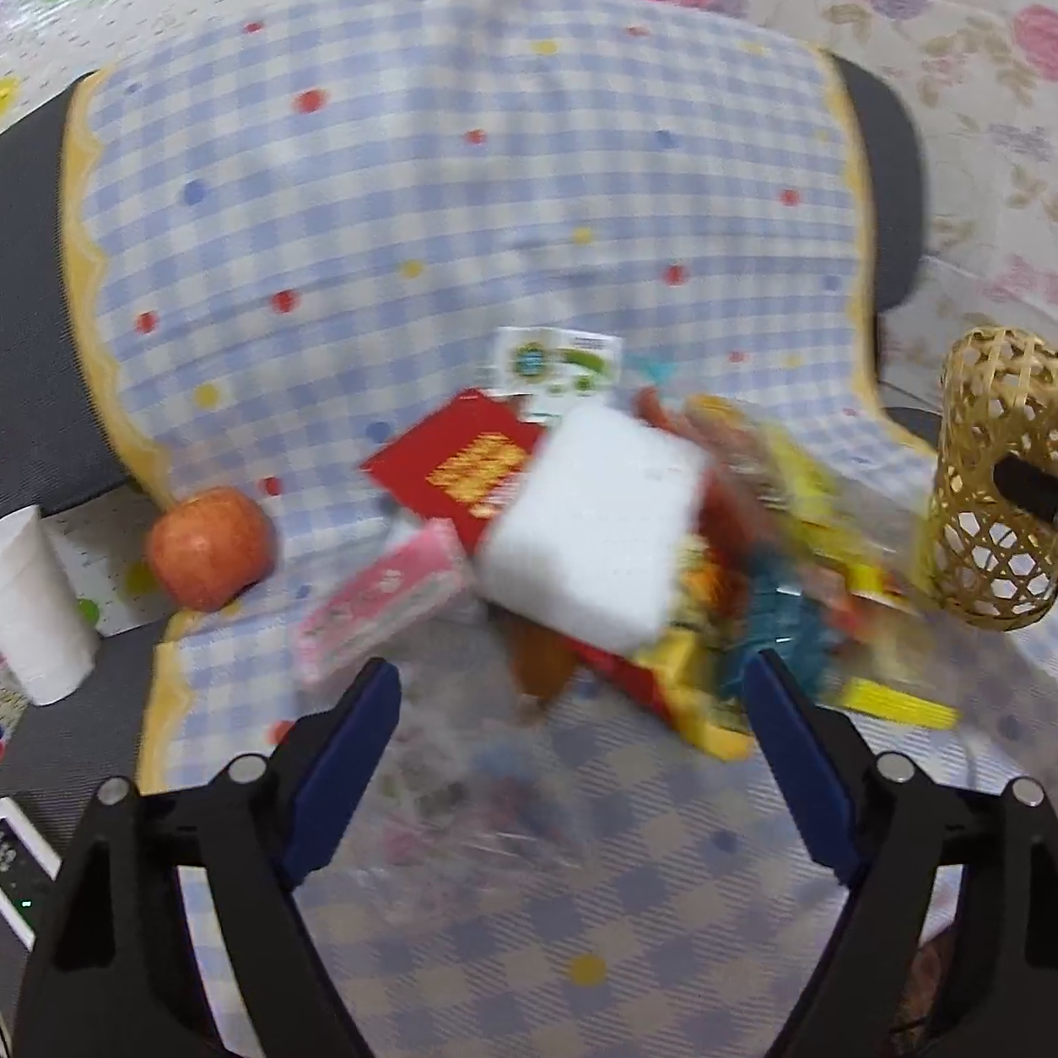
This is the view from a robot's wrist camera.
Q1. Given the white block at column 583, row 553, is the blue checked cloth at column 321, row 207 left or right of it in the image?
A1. left

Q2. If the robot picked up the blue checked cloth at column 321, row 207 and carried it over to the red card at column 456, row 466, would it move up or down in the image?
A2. down

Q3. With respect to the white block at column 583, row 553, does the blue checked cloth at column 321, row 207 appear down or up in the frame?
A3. up

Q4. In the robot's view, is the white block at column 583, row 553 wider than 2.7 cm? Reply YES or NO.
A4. YES

